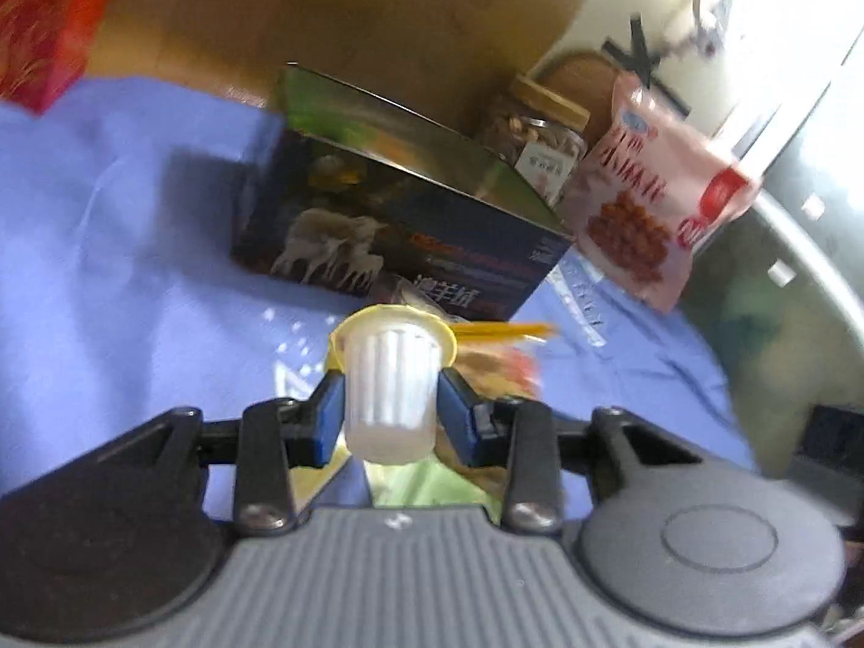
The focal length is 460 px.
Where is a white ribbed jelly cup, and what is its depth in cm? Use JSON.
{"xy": [392, 392], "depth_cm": 13.0}
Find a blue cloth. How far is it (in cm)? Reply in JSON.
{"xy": [49, 251], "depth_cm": 16.3}
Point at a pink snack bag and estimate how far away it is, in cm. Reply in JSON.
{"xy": [662, 195], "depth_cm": 46.6}
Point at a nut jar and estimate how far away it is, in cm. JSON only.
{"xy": [538, 140], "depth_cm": 40.9}
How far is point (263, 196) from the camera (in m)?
0.210
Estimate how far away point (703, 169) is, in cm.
45.2
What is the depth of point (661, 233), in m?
0.477
